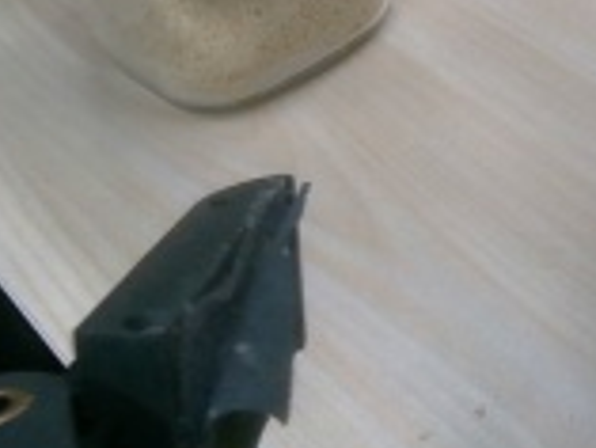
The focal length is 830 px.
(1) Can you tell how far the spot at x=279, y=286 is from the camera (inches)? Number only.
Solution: 3.7
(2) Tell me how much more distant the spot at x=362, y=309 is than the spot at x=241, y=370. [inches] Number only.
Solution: 3.6
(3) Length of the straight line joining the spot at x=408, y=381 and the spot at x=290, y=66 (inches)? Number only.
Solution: 3.5
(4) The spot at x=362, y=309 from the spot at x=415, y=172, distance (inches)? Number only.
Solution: 1.5
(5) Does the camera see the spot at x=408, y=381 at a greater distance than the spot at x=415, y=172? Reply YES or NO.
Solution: NO
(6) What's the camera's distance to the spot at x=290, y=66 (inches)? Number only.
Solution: 8.4
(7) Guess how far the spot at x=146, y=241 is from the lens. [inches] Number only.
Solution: 7.8
